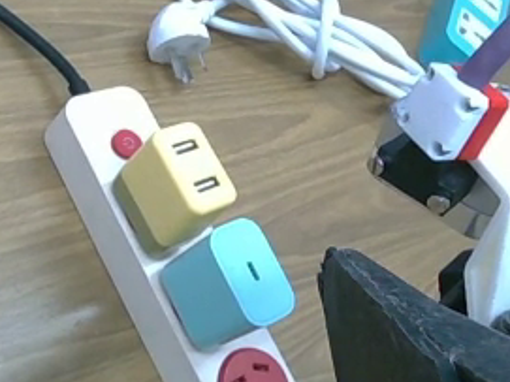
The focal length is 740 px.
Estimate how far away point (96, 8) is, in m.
0.419
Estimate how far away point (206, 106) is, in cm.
42.6
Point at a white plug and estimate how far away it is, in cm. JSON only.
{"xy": [177, 40], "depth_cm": 40.0}
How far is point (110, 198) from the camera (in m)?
0.331
